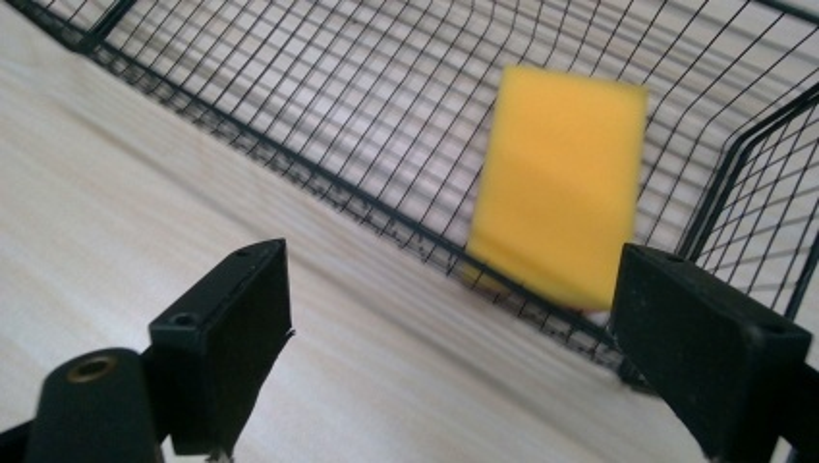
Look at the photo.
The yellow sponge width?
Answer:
About 69 millimetres.
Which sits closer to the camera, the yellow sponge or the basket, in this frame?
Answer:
The yellow sponge.
